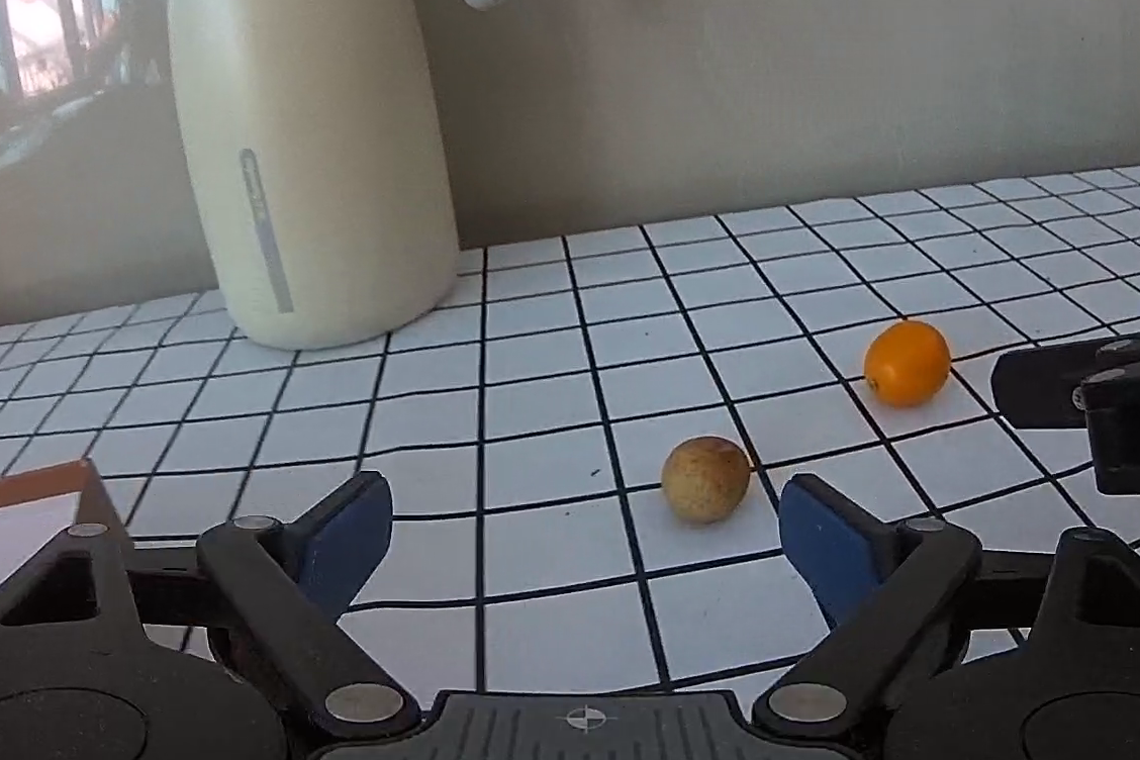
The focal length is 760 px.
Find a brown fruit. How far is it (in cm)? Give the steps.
Location: (705, 478)
Edge pixels: (662, 493), (752, 467)
Apparent size = √((752 - 662)² + (493 - 467)²) = 94 px
Physical size ≈ 2.8 cm
Depth = focal length × physical size / apparent size = 760 × 2.8 / 94 = 22.6 cm
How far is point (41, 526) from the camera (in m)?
0.197
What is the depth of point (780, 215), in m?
0.451
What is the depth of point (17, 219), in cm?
44.1
